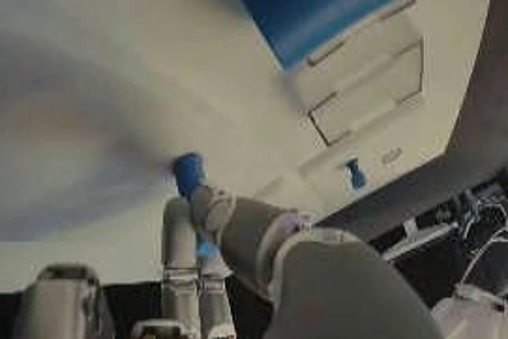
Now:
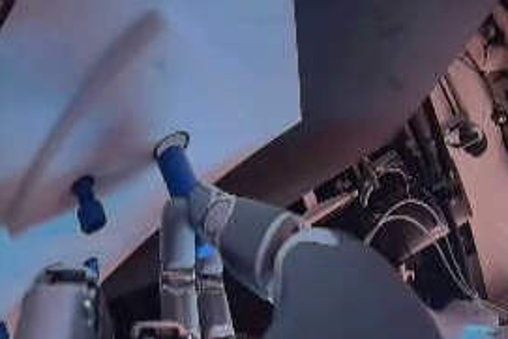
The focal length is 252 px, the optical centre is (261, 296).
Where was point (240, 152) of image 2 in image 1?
[408, 168]
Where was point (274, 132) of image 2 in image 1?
[428, 158]
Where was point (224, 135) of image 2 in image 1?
[408, 155]
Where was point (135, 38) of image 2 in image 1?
[411, 103]
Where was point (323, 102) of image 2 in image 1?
[458, 142]
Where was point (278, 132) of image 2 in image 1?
[430, 158]
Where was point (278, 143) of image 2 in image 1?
[426, 166]
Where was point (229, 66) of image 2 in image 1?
[430, 120]
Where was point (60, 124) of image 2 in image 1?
[366, 127]
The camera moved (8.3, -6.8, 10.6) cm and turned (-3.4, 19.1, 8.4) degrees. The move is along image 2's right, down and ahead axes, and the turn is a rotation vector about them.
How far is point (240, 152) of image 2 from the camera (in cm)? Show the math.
In image 1: (408, 168)
Lens distortion: too large to triangulate
Depth ≈ 19.5 cm
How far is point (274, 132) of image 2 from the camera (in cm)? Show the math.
In image 1: (428, 158)
Lens distortion: too large to triangulate
Depth ≈ 19.7 cm
